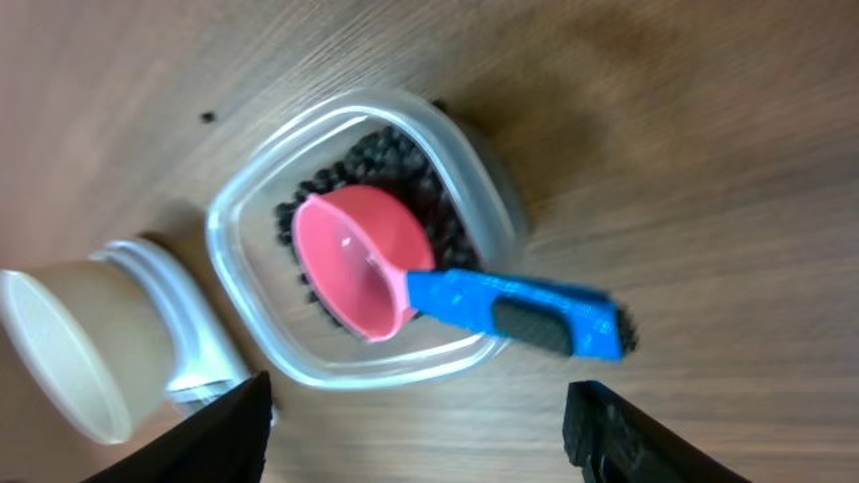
TCP to the pink scoop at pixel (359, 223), side/vertical/depth components? No need to be exact.
=> 0.03 meters to the left, 0.00 meters up and 0.10 meters forward
am I lined up on the plastic tub at pixel (332, 361) to within 0.05 meters
=> no
How much more forward travel do the fingers need to be level with the plastic tub at pixel (332, 361)? No need to be exact.
=> about 0.11 meters
